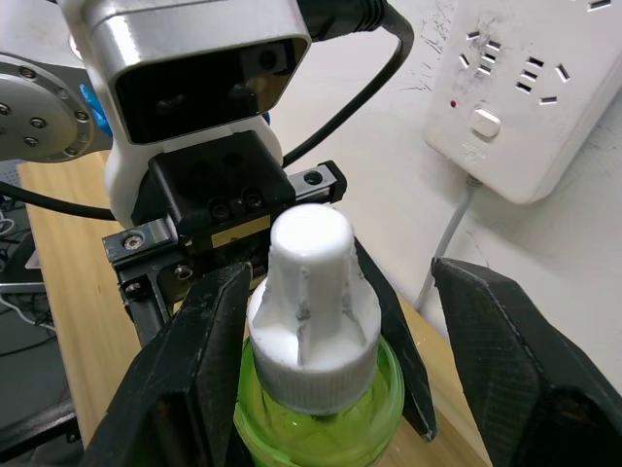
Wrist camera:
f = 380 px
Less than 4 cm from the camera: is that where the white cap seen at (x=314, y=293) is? no
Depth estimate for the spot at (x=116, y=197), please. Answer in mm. 131 mm
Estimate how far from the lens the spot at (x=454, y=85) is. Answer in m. 0.232 m
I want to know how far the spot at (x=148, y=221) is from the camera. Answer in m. 0.130 m
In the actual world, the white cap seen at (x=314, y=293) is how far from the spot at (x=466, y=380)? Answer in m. 0.044 m
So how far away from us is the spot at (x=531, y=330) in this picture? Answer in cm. 6.6 cm
